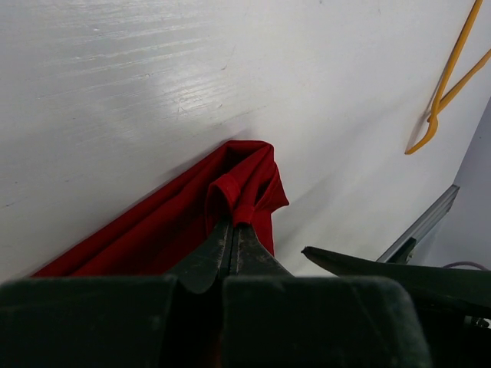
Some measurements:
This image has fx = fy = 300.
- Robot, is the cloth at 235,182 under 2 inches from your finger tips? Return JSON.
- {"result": true}
